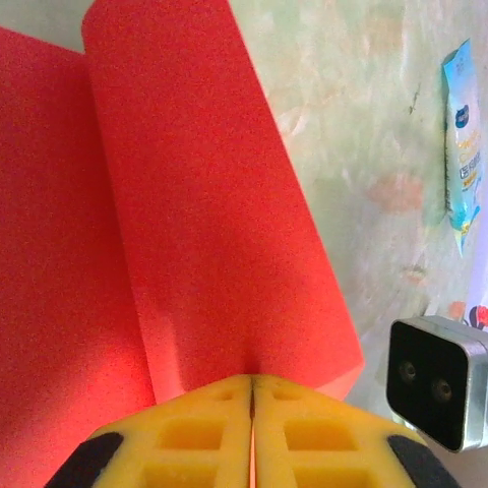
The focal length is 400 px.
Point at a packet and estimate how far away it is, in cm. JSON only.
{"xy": [465, 168], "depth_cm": 34.0}
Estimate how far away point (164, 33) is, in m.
0.080
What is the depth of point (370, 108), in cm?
20.5
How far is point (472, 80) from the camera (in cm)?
34.9
